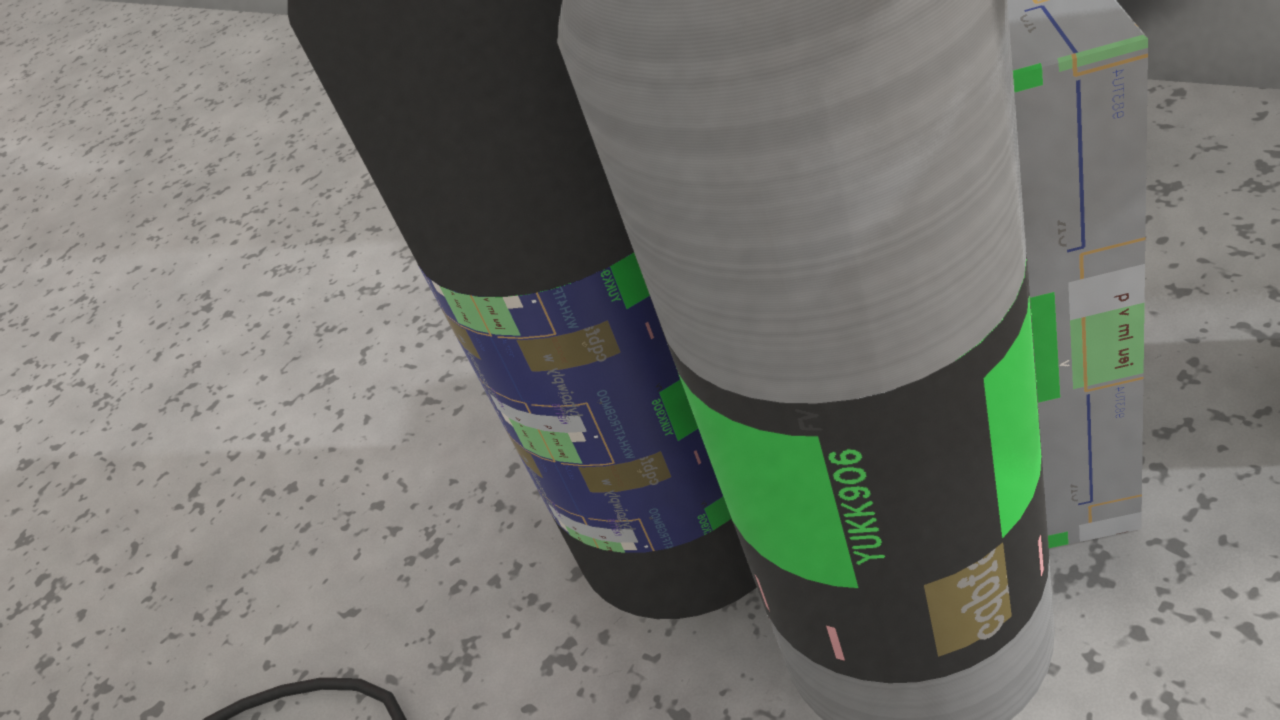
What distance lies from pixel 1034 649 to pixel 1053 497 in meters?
0.05

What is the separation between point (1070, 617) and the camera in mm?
360

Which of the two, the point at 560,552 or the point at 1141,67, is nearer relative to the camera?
the point at 1141,67

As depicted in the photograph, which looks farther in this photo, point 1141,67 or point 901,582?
point 901,582

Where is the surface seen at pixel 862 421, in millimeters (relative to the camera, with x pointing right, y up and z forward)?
(48, -13, 245)

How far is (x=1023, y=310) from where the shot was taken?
0.26 meters

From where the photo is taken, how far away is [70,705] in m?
0.46

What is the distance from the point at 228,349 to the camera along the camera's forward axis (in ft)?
2.00

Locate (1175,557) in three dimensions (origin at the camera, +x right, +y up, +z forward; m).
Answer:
(0.173, -0.064, 0.364)

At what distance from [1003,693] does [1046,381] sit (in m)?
0.09

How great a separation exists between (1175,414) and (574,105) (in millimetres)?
260

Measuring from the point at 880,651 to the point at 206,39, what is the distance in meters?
0.87

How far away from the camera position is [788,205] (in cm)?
20.7

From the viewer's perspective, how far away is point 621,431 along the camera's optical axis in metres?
0.34

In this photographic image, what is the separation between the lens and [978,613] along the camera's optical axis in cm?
29.9

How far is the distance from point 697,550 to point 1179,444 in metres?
0.17

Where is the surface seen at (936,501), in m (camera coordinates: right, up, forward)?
(0.070, -0.033, 0.265)

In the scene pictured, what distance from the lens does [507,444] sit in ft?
1.62

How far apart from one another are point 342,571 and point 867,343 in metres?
0.30

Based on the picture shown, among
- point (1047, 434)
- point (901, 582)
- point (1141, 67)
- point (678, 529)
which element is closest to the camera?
point (1141, 67)

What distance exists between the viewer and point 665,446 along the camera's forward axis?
0.34m

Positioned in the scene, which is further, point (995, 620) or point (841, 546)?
point (995, 620)

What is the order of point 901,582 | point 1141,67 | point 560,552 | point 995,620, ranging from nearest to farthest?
point 1141,67 → point 901,582 → point 995,620 → point 560,552
